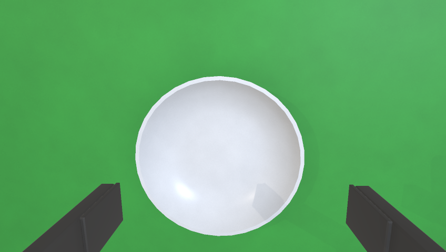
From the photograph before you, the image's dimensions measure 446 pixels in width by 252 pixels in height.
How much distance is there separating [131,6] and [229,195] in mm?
183

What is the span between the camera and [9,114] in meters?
0.244

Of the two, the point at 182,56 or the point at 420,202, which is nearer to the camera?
the point at 182,56

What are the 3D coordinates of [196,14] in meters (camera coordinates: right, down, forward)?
(-0.022, -0.091, 0.218)

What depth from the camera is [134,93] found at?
235mm

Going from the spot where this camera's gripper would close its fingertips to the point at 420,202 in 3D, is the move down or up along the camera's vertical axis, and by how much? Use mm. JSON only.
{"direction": "down", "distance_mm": 35}

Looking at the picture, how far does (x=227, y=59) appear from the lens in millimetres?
225

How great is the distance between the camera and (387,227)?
0.299 feet

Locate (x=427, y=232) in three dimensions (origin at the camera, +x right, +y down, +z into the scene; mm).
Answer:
(194, 101, 254)

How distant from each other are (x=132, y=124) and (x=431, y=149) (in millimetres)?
265

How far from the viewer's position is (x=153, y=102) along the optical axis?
23.6 cm

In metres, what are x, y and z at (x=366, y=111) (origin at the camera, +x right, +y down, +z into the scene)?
(0.122, -0.013, 0.230)

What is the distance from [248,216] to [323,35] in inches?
6.54

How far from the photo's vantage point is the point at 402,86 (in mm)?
224

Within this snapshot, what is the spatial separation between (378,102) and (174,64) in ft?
0.577

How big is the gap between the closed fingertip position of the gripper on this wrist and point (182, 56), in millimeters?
144

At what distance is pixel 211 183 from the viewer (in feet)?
0.810

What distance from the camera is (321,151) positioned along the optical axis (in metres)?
0.240

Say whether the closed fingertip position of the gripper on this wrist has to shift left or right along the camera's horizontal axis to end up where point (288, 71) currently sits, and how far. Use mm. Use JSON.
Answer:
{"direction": "right", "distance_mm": 51}

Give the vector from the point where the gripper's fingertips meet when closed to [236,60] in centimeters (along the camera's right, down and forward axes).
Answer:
(0.7, -9.0, 10.0)

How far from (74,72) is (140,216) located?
146 mm

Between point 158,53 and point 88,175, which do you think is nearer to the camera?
point 158,53

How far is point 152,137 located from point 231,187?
0.085 meters

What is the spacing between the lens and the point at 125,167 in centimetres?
25.1
